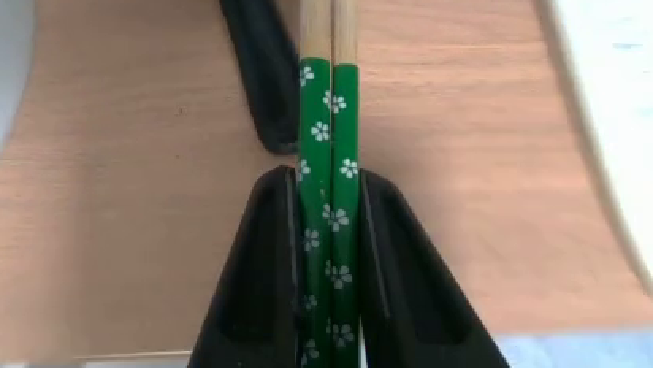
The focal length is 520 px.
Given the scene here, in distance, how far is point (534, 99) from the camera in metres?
0.178

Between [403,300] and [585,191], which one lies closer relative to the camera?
[403,300]

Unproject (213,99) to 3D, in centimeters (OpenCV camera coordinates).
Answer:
(-3.6, -2.7, 16.4)

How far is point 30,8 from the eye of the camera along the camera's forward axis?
0.159 metres

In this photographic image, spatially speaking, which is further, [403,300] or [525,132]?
[525,132]

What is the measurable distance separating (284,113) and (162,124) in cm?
3.9

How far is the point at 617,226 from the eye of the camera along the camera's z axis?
0.574 ft

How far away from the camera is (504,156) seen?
6.85 inches

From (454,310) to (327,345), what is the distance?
30 mm

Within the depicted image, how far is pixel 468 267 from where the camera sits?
0.167 meters

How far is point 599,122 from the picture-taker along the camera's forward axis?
17.2 cm

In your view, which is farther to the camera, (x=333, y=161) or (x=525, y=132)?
(x=525, y=132)

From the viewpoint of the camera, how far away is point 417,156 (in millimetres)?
170

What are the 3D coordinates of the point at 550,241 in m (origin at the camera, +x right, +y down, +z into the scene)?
(0.072, 0.019, 0.173)

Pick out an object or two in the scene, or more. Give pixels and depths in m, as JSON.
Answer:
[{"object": "black handle", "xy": [241, 43], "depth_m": 0.163}, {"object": "white knife", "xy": [639, 121], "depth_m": 0.175}]

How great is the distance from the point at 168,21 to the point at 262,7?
31 mm

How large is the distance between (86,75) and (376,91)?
0.093 meters

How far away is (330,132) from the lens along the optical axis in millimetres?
117
